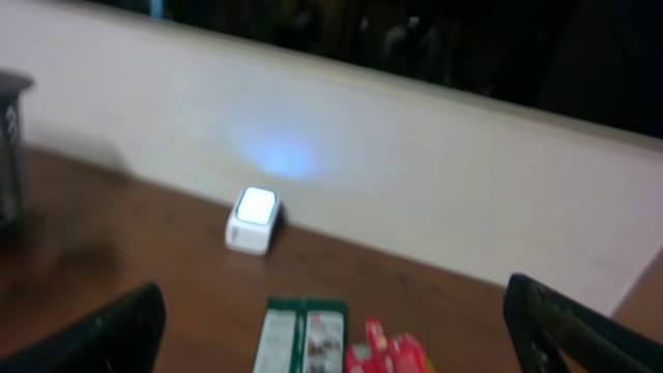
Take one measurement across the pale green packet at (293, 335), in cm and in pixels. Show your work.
True size ~ 13.5 cm
Edge pixels: (261, 335), (347, 336)
Size in the image = sqrt((347 - 261)**2 + (336 - 335)**2) = 86 px
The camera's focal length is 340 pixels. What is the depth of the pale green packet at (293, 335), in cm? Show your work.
Distance = focal length * true size / size in the image = 340 * 13.5 / 86 = 53.4 cm
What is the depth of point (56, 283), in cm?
55.2
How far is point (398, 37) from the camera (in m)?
0.646
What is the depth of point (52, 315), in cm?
50.2
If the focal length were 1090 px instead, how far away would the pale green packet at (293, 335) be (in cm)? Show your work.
Distance = focal length * true size / size in the image = 1090 * 13.5 / 86 = 171.1 cm
